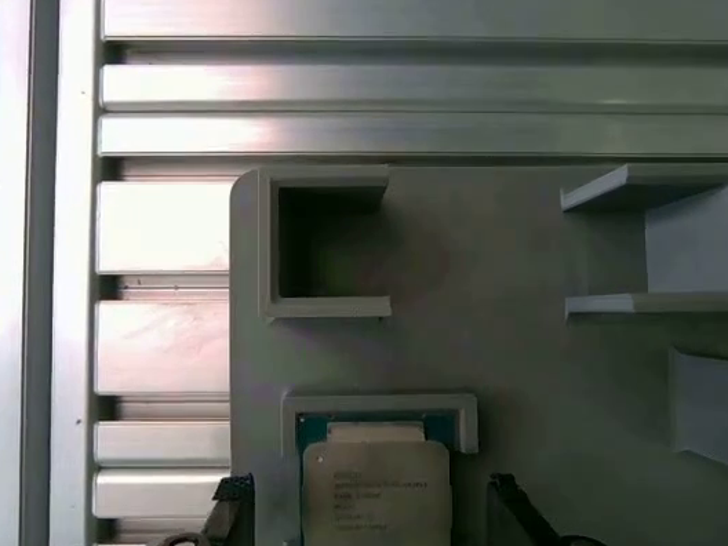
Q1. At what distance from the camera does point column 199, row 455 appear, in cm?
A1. 17.6 cm

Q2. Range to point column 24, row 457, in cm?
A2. 17.3 cm

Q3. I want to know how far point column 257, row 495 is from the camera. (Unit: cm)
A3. 16.7 cm

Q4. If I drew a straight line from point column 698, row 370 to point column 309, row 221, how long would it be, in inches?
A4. 5.1 in

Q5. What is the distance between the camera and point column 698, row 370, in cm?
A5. 17.1 cm

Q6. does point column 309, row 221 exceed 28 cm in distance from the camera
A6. no

